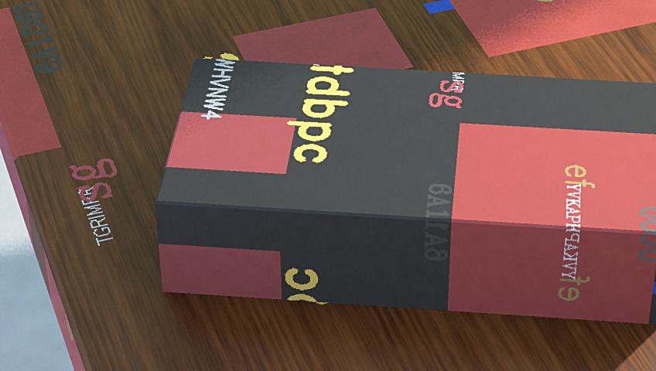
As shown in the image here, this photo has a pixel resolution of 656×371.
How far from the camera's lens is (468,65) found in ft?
2.578

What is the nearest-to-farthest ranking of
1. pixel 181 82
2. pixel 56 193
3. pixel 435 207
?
pixel 435 207 < pixel 56 193 < pixel 181 82

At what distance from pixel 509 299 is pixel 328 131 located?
0.089 meters

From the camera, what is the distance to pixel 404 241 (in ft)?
2.139

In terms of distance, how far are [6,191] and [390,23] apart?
0.988 meters

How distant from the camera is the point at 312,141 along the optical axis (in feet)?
2.225

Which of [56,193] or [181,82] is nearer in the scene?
[56,193]

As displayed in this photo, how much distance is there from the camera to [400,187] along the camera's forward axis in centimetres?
65.8

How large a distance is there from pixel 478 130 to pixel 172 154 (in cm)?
11.0

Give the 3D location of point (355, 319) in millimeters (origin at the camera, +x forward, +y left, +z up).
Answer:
(669, -10, -47)

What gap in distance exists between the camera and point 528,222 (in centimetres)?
64.2

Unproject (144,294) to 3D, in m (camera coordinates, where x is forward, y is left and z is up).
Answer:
(0.679, 0.066, -0.039)

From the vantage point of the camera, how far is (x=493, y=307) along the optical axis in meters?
0.667

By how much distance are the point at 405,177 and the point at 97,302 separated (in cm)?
11.9

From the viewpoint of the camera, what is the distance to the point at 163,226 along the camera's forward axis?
2.163ft

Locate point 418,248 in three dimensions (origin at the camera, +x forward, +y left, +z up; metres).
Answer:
(0.653, -0.031, -0.022)

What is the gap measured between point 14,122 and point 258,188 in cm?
14.6

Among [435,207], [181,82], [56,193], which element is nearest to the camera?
[435,207]

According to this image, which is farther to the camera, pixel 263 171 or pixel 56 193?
pixel 56 193

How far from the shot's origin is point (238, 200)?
653 millimetres

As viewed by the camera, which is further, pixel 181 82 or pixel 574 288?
pixel 181 82

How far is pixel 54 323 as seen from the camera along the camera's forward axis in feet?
5.266

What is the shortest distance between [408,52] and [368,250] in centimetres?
15.9
